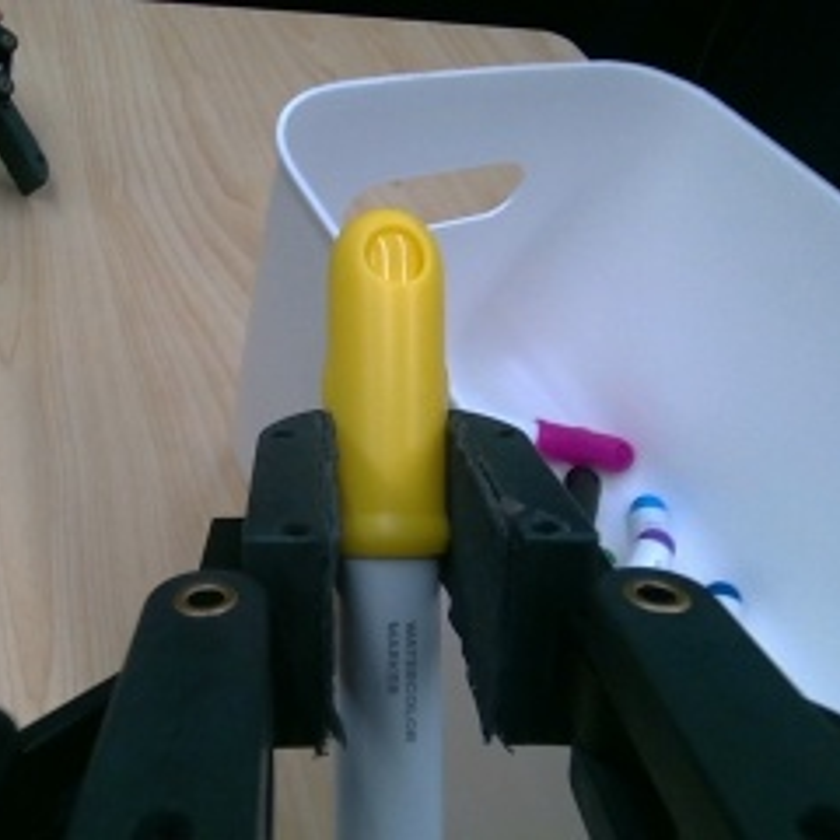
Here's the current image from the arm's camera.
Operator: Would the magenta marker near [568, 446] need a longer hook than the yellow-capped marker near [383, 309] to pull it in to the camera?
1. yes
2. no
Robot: 1
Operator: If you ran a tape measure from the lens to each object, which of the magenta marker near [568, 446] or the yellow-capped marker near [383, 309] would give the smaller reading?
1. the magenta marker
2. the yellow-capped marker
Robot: 2
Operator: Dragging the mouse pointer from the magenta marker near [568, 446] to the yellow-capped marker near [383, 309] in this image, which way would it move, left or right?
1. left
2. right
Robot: 1
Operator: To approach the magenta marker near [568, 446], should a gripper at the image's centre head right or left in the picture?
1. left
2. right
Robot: 2
